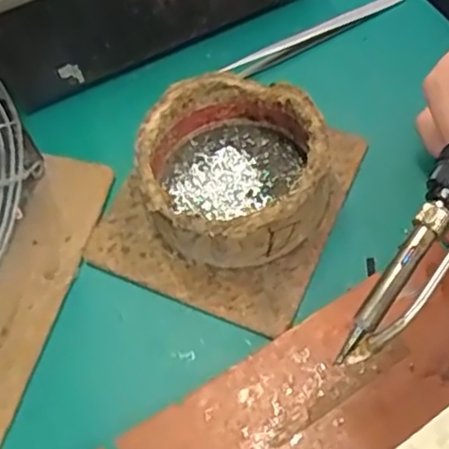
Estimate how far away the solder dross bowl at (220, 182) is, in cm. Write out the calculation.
Edge pixels: (231, 73), (231, 269)
Physical span ≈ 8.8 cm
Span in pixels = 269 − 73 = 196 px
Focal length ≈ 640 px
Depth = focal length × physical span ÷ span in pixels = 640 × 8.8 ÷ 196 = 28.7 cm
